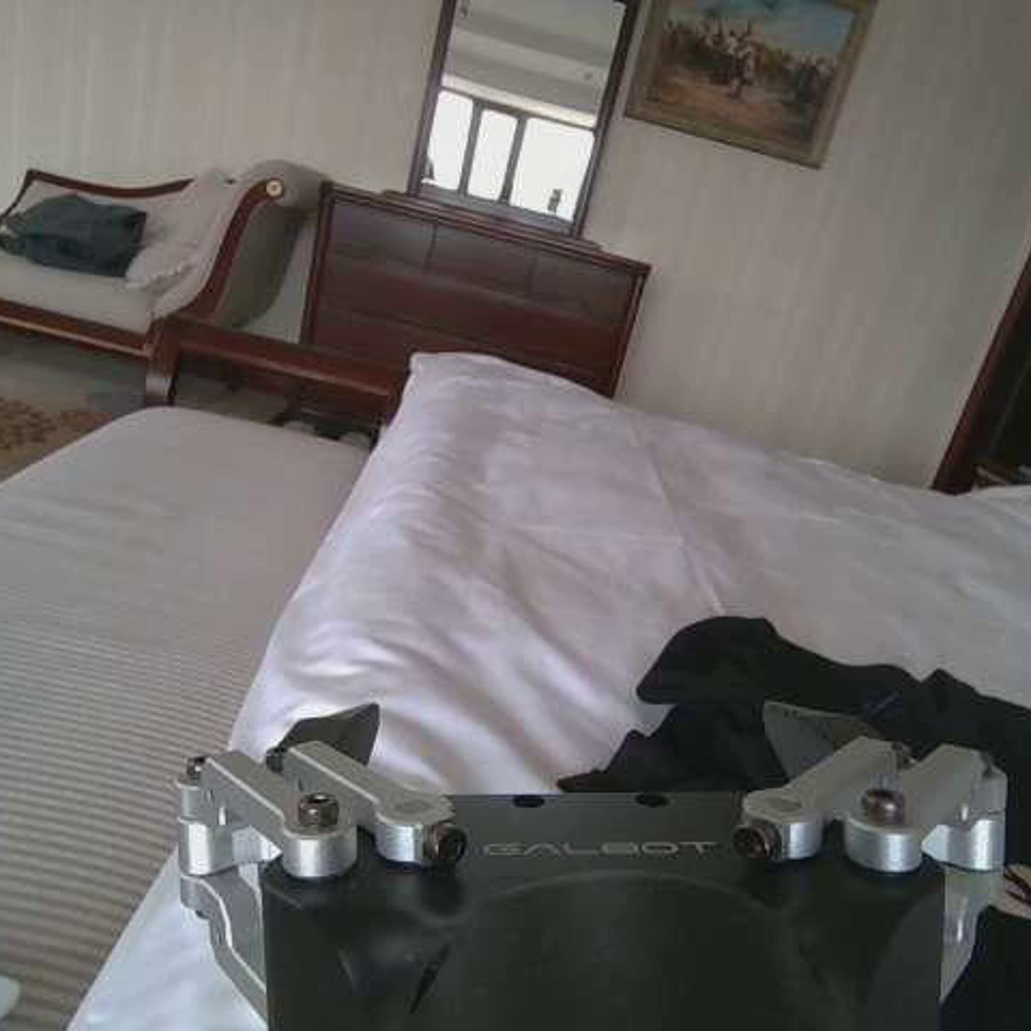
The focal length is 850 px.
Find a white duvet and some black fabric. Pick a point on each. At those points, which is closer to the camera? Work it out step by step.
White duvet: at (531, 531), depth ≈ 84.5 cm
Black fabric: at (78, 235), depth ≈ 281.7 cm
Compare the depths: 84.5 < 281.7
Closer: white duvet
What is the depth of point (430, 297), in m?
2.992
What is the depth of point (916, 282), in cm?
349.8
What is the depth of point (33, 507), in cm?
100.0
